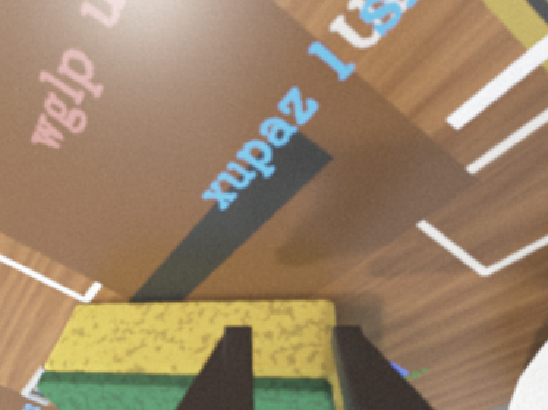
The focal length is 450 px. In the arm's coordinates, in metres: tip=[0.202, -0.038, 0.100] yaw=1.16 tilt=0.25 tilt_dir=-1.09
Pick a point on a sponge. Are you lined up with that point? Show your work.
Sponge: at (163, 350)
Where the gripper would land: (298, 267)
Error right in the picture ≈ -0.040 m
Error up in the picture ≈ -0.023 m
Picture right, in the arm's axes = (cos(yaw), sin(yaw)) = (cos(1.16), sin(1.16)) = (0.399, 0.917)
Picture up, in the arm's axes = (-sin(yaw), cos(yaw)) = (-0.917, 0.399)
Move = error right * picture right + error up * picture up = -0.040 * (0.399, 0.917) + (-0.023) * (-0.917, 0.399) = (0.005, -0.046) m
New position = tip + move = (0.202, -0.038) + (0.005, -0.046) = (0.207, -0.084) m
Length of the move = sqrt(0.005^2 + (-0.046)^2) = 0.046 m
Lined up (within 0.02 m)? 0.046 >= 0.02, so no
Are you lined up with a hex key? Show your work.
Hex key: at (31, 387)
Where the gripper would land: (298, 267)
Error right in the picture ≈ -0.125 m
Error up in the picture ≈ -0.104 m
Picture right, in the arm's axes = (cos(yaw), sin(yaw)) = (cos(1.16), sin(1.16)) = (0.399, 0.917)
Picture up, in the arm's axes = (-sin(yaw), cos(yaw)) = (-0.917, 0.399)
Move = error right * picture right + error up * picture up = -0.125 * (0.399, 0.917) + (-0.104) * (-0.917, 0.399) = (0.045, -0.156) m
New position = tip + move = (0.202, -0.038) + (0.045, -0.156) = (0.247, -0.194) m
Length of the move = sqrt(0.045^2 + (-0.156)^2) = 0.162 m
Lined up (within 0.02 m)? 0.162 >= 0.02, so no
